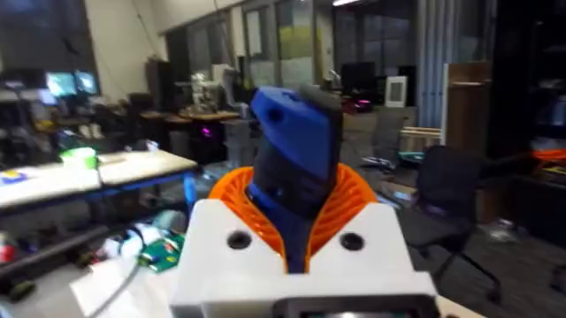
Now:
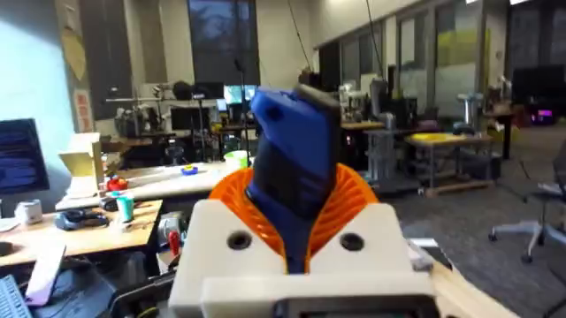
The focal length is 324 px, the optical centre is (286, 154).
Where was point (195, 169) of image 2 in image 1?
[22, 175]
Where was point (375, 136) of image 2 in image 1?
[232, 126]
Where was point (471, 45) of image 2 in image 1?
[307, 41]
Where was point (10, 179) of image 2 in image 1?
out of view
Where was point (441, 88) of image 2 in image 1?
[286, 79]
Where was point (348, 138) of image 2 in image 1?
[204, 129]
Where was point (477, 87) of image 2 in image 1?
[314, 78]
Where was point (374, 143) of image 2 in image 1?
[232, 133]
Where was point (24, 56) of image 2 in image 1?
out of view
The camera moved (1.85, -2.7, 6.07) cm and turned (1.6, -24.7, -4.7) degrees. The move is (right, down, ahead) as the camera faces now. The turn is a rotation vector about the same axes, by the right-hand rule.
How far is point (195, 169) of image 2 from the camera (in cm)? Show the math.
In image 1: (22, 175)
Lens distortion: small
Without the rotation = (22, 175) rotated by (-1.6, 24.7, 4.7) degrees = (201, 167)
Parallax in x = 201 - 195 = 6 px, too small to triangulate
Depth by eye ~ 262.1 cm
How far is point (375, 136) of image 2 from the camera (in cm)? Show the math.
In image 1: (232, 126)
Lens distortion: small
Without the rotation = (232, 126) rotated by (-1.6, 24.7, 4.7) degrees = (376, 136)
Parallax in x = 376 - 375 = 1 px, too small to triangulate
Depth by eye ~ 466.2 cm
